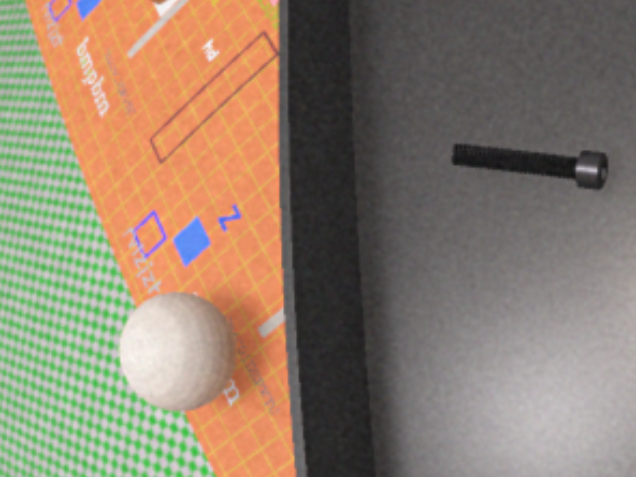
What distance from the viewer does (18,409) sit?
5.622 ft

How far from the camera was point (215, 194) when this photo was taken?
0.416m

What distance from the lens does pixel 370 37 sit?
378mm

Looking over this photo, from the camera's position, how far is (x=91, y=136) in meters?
0.476

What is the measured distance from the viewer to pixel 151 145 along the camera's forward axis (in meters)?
0.447

